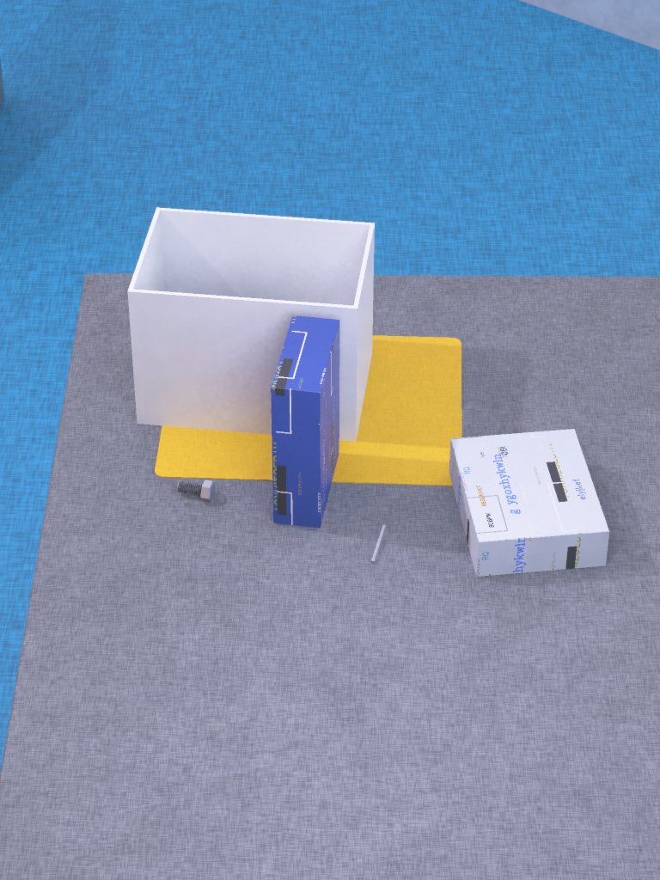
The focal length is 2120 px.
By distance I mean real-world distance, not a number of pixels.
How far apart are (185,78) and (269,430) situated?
8.874 ft

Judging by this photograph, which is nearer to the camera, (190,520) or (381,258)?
(190,520)

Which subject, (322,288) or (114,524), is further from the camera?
(322,288)

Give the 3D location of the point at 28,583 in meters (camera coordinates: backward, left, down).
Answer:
(-3.947, 0.560, 0.268)

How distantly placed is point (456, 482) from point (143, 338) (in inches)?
17.84

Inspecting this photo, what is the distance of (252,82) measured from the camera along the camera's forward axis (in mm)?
5386

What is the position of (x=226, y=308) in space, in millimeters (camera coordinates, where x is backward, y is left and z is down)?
(-2749, 134, -171)

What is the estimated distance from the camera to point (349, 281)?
2.936 m

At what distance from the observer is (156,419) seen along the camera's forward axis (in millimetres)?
2883

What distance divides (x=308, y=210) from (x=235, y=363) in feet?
7.124

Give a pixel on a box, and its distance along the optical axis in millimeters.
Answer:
(305, 420), 2617 millimeters

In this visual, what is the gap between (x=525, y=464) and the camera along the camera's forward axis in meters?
2.733

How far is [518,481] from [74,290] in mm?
2162

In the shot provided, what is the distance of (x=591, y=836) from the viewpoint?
2334 millimetres

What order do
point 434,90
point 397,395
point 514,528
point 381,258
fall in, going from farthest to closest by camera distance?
1. point 434,90
2. point 381,258
3. point 397,395
4. point 514,528

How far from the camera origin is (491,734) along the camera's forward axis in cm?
245.2

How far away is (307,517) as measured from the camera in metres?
2.718

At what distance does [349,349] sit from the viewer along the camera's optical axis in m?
2.766
